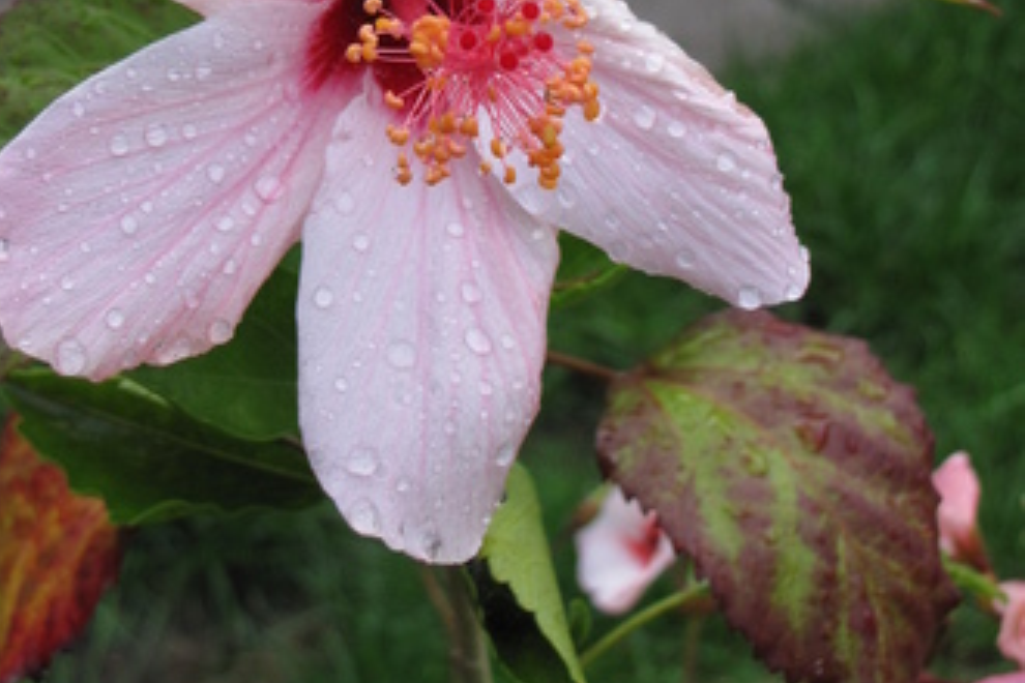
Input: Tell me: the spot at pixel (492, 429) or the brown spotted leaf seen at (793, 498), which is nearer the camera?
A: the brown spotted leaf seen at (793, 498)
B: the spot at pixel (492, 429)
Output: B
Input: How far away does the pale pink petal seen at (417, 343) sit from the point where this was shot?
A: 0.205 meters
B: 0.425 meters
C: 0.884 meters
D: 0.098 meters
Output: B
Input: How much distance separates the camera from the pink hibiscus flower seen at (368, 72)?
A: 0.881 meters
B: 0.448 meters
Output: B
